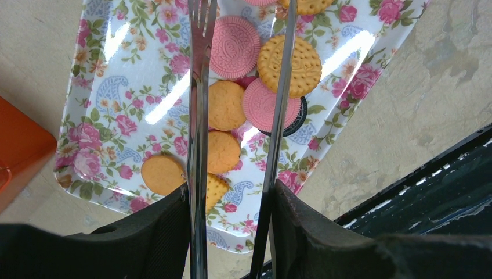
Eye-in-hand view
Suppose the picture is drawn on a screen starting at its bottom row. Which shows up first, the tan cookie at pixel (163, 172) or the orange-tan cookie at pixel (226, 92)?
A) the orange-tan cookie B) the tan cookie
B
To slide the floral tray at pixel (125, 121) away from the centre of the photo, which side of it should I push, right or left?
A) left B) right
B
